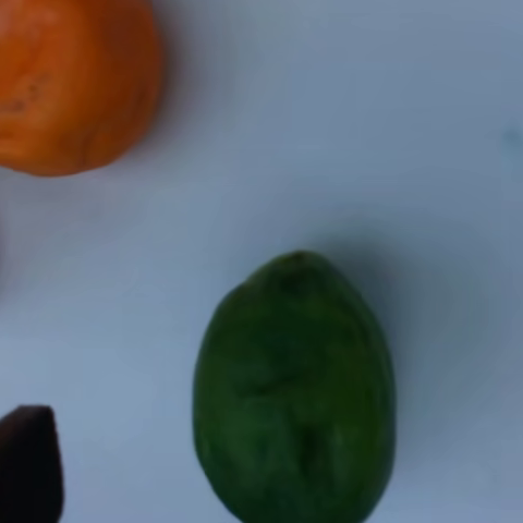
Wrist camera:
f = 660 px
**Question:** Estimate how much forward motion is left before the fingertips come level with the lime near x=294, y=388. A rough figure will do. Say it as you would aloud.
**Answer:** fifty-two millimetres

